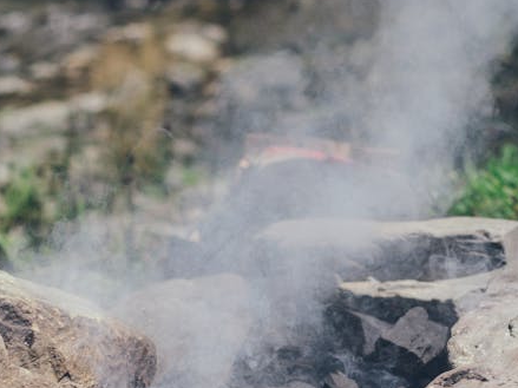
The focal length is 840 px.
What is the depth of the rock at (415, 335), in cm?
307.6
